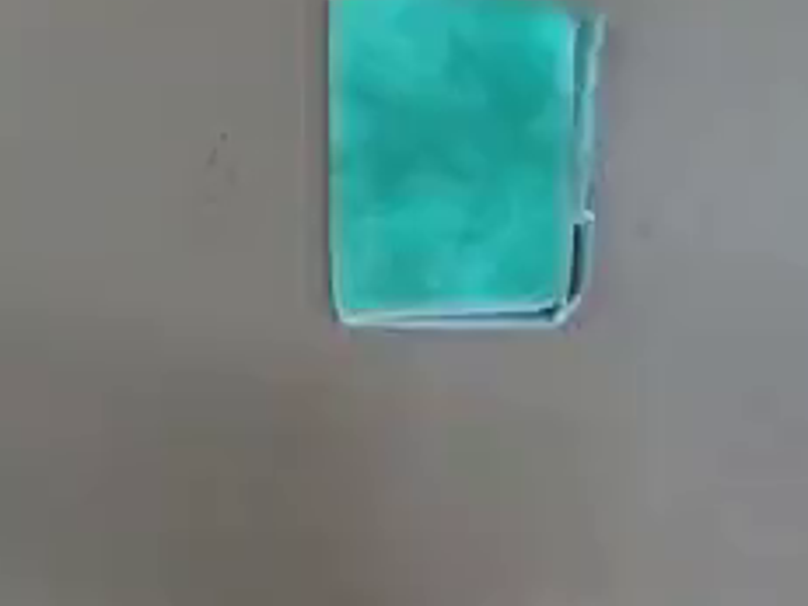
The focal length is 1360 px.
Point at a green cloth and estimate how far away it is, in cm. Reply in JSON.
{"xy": [463, 85], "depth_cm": 58.7}
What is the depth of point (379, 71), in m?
0.589
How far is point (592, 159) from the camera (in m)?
0.607
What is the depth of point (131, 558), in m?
0.632
